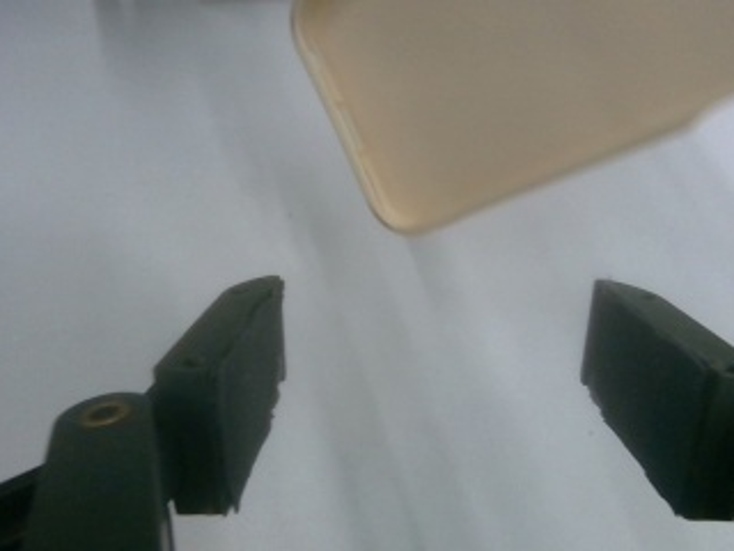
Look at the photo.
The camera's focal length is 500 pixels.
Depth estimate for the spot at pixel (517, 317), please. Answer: Estimated at 20.1 cm.
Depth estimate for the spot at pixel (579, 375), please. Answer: Estimated at 19.4 cm.
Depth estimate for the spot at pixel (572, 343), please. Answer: Estimated at 20.0 cm.
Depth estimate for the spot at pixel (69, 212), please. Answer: Estimated at 18.9 cm.
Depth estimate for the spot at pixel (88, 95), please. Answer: Estimated at 21.2 cm.
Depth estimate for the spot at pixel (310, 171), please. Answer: Estimated at 21.5 cm.
